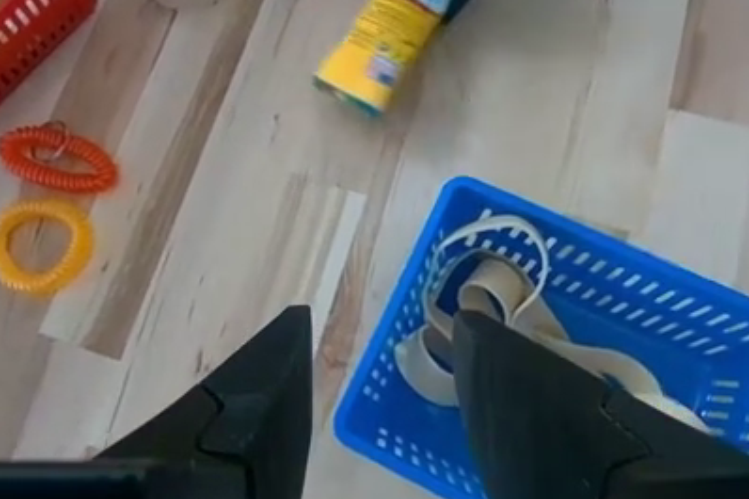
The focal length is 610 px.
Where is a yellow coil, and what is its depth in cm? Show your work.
Location: (40, 285)
Edges: (39, 202), (39, 294)
Apparent size = 294 − 202 = 92 px
Actual size ≈ 4.7 cm
Depth = focal length × actual size / apparent size = 610 × 4.7 / 92 = 31.2 cm
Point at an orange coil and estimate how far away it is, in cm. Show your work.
Location: (19, 145)
Edges: (1, 138), (117, 177)
Apparent size = √((117 − 1)² + (177 − 138)²) = 122 px
Actual size ≈ 6.4 cm
Depth = focal length × actual size / apparent size = 610 × 6.4 / 122 = 32.0 cm
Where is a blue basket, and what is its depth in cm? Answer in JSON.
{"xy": [738, 358], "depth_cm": 24.9}
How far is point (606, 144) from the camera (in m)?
0.30
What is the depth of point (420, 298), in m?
0.25
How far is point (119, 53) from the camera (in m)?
0.34
